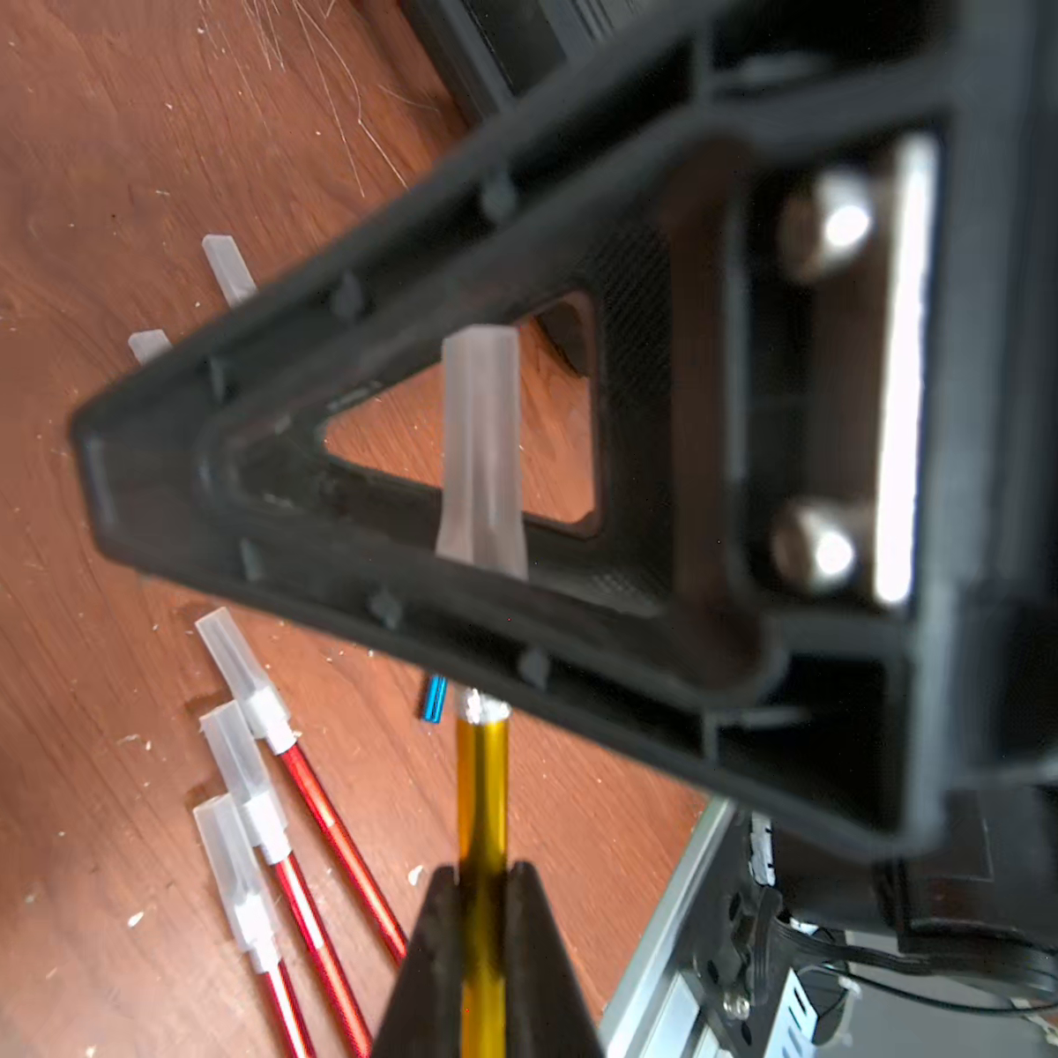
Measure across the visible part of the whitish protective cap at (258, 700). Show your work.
True size ≈ 4.7 cm
Edges: (209, 612), (286, 749)
Apparent size = √((286 − 209)² + (749 − 612)²) = 157 px
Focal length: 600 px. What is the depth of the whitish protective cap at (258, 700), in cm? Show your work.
Depth = focal length × true size ÷ apparent size = 600 × 4.7 ÷ 157 = 18.0 cm
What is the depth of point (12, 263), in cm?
18.4
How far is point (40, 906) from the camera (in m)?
0.150
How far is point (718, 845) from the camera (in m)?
0.320
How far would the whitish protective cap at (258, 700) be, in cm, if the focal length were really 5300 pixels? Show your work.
Depth = focal length × true size ÷ apparent size = 5300 × 4.7 ÷ 157 = 158.7 cm
